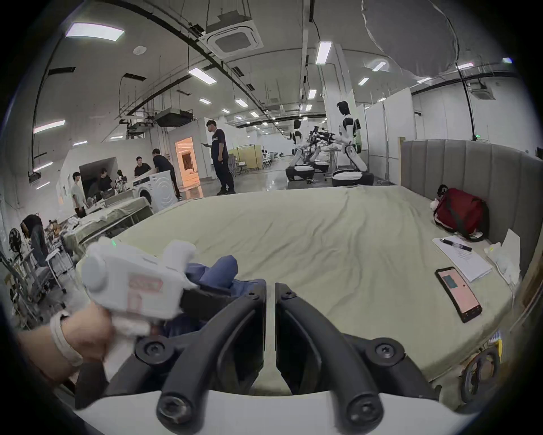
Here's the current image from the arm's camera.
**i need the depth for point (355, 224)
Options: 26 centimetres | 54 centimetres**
54 centimetres

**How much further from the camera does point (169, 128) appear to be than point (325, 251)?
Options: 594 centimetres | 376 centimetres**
594 centimetres

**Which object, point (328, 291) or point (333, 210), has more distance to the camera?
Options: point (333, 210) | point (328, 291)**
point (333, 210)

